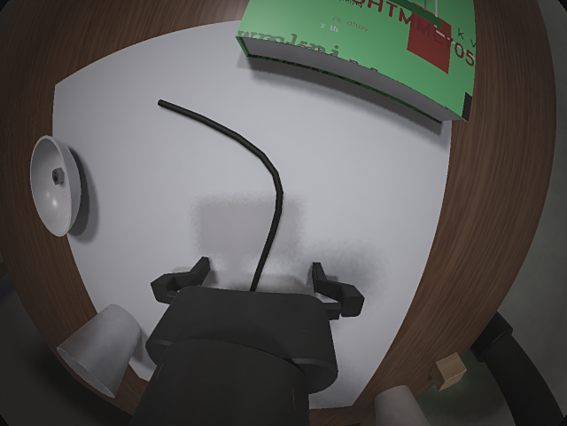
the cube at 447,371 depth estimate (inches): 7.6
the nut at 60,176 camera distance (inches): 5.4
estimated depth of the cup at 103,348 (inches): 5.3
